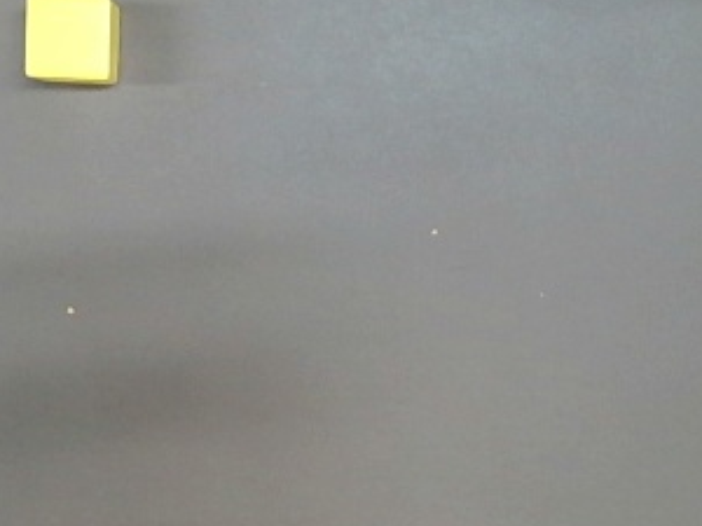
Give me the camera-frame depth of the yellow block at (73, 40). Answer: Close to 51.7 centimeters.
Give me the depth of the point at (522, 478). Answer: Close to 63.0 centimeters.
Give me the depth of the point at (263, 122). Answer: Close to 58.2 centimeters.
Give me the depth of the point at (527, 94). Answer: Close to 59.0 centimeters.
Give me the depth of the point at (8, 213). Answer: Close to 57.9 centimeters.
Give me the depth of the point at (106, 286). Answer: Close to 59.1 centimeters.
